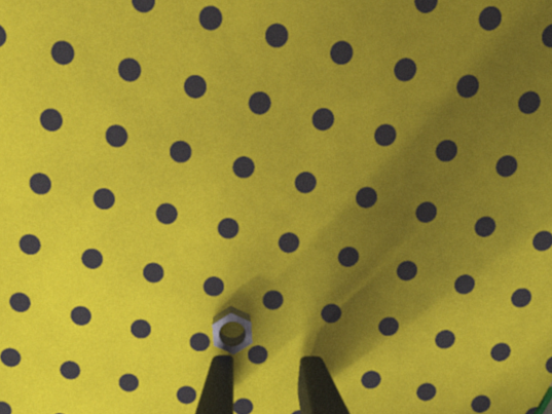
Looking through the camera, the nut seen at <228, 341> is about 124 mm away.
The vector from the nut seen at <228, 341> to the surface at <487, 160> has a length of 78 mm.
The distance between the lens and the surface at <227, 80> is 115 mm.
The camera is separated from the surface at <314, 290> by 126 mm.
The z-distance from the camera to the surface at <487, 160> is 125 mm.
